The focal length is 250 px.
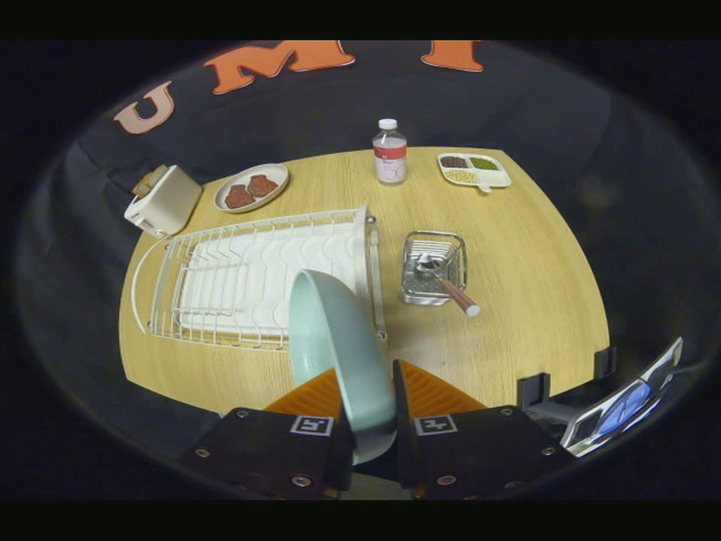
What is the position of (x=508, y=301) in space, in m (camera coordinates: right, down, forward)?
(0.246, 0.057, 0.353)

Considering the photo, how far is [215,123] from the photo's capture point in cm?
45.1

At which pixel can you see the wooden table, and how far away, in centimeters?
[527,286], 35.9 centimeters

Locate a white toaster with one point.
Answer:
(164, 200)

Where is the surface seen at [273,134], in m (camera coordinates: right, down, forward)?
(-0.229, -0.405, 0.519)

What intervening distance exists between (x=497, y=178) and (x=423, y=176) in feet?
0.55

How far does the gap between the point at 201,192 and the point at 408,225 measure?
0.57m

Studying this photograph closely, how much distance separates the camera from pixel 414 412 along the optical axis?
8.3 cm

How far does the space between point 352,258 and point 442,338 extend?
206 millimetres

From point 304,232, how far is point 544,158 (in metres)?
0.77

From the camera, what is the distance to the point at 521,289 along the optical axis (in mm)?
359

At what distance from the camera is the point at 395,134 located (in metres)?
0.36

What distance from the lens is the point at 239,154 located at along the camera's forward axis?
55.6cm

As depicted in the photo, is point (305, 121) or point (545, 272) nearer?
point (545, 272)

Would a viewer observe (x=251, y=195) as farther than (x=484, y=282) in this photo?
Yes

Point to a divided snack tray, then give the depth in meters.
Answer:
[475, 171], 0.453 meters

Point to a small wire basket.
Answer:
(441, 263)

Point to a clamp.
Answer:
(620, 409)

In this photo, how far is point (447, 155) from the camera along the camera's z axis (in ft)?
1.59

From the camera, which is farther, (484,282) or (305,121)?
(305,121)

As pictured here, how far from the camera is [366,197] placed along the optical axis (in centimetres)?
47.0

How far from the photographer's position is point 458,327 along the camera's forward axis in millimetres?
348

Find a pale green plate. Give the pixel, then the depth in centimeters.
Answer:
(332, 339), 10.5 centimeters
